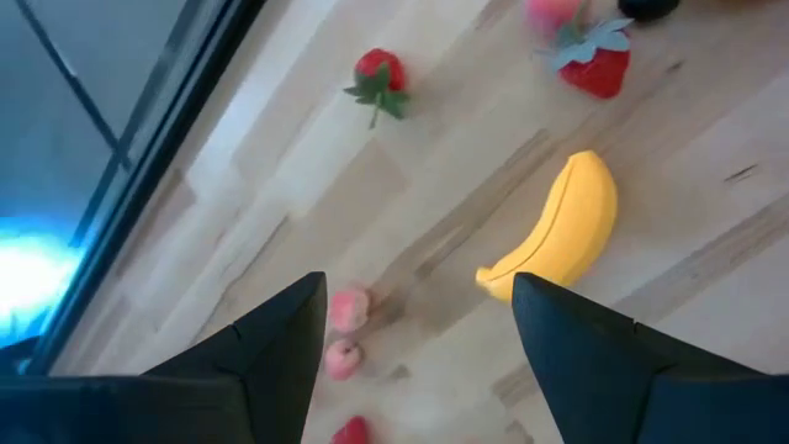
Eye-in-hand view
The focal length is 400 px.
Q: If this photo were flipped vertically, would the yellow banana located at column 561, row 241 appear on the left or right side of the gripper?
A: right
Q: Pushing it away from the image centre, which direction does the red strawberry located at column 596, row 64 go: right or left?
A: right
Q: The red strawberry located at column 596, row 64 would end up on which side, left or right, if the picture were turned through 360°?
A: right
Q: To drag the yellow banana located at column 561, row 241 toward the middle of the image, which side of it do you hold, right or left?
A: left
